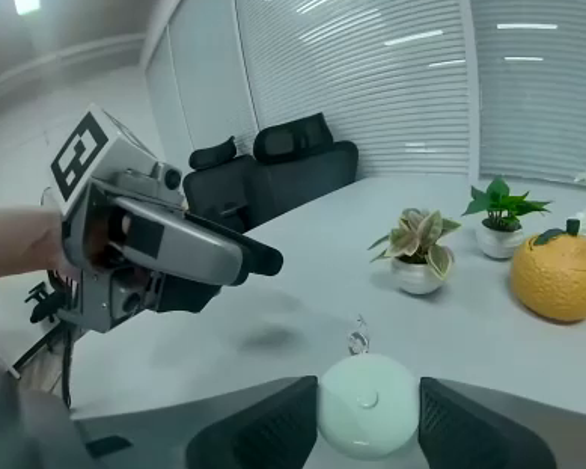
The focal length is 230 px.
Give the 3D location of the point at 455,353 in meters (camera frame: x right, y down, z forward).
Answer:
(0.125, 0.095, 0.134)

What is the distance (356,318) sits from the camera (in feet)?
0.700

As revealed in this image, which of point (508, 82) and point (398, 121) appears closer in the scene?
point (508, 82)

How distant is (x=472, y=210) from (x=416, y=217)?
0.076m

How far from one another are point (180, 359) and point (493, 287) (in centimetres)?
36.2

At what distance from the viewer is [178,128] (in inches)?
91.45

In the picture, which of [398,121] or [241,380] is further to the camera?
[398,121]

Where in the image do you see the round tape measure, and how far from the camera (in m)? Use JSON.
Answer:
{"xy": [365, 404], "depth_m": 0.081}

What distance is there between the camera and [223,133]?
5.481 feet

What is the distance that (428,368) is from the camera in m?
0.134

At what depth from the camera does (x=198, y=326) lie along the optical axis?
28.7 cm

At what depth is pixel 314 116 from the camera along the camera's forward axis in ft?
3.057

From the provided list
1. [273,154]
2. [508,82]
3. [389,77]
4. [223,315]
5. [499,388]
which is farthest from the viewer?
[273,154]

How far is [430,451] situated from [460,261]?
9.81 inches

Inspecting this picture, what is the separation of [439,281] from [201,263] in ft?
0.668

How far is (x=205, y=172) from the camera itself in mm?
1501

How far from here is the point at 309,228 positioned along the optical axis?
49.9 centimetres

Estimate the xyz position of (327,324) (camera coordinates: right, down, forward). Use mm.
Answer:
(32, 92, 220)
